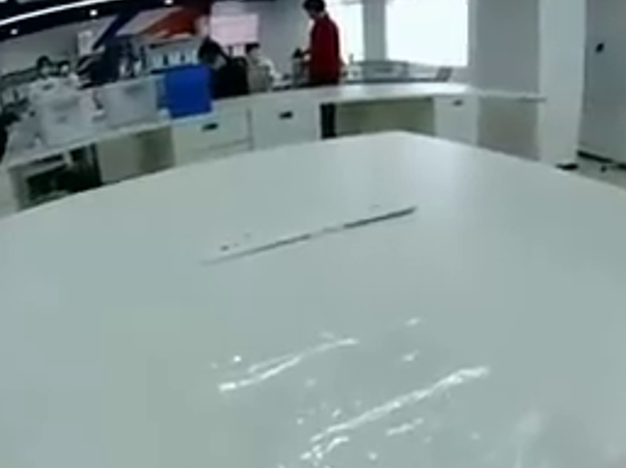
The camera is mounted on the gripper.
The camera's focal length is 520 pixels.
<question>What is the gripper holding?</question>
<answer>Nothing that can be seen</answer>
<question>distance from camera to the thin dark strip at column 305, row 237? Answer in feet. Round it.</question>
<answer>2</answer>
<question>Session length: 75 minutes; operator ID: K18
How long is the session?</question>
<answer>The session is 75 minutes long.</answer>
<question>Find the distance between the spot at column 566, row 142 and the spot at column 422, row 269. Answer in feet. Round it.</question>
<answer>15</answer>
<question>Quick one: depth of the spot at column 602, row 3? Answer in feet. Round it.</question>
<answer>14</answer>
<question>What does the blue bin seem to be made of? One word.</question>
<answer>Plastic</answer>
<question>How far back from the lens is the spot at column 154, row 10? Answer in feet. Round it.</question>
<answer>21</answer>
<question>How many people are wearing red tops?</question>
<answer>One person is wearing a red top.</answer>
